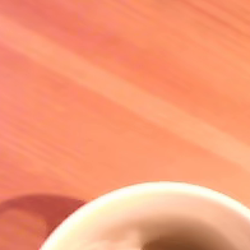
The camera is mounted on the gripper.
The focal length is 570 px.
Looking through the camera, the spot at (0, 97) is about 254 mm away.
From the spot at (204, 202) to the spot at (247, 79) it is 114 mm.
Comparing the spot at (13, 42) with the spot at (204, 202), the nearer to the camera is the spot at (204, 202).
Along the camera's viewing axis, the spot at (17, 175) is 243 mm out.
The straight-line distance between the spot at (13, 42) and the spot at (62, 83) is 28 mm.
The distance from the camera to the spot at (120, 10) is 272 mm.
The distance from the camera to the spot at (247, 79) is 265 mm.
